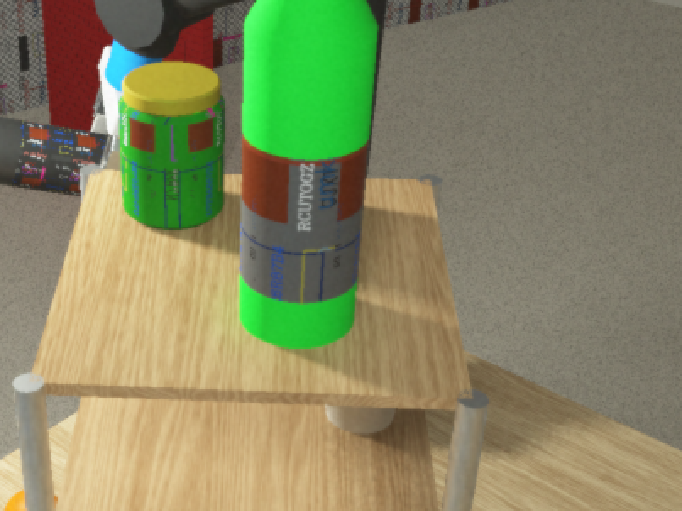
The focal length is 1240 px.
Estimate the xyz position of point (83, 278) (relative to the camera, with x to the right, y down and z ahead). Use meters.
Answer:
(-0.204, 0.018, 0.969)

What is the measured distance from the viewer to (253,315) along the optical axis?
90.8 cm

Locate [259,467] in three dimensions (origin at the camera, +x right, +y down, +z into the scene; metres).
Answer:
(-0.069, 0.180, 1.039)

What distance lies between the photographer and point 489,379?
174.4 cm

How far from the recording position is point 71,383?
0.853 m

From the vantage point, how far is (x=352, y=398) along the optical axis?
86.6 cm

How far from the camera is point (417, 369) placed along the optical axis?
2.933ft

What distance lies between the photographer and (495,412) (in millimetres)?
1682

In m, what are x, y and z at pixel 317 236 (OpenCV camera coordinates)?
(-0.017, -0.013, 0.858)

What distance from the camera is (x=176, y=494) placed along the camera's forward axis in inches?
39.51

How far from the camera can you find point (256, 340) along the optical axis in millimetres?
911

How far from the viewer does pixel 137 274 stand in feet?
3.210
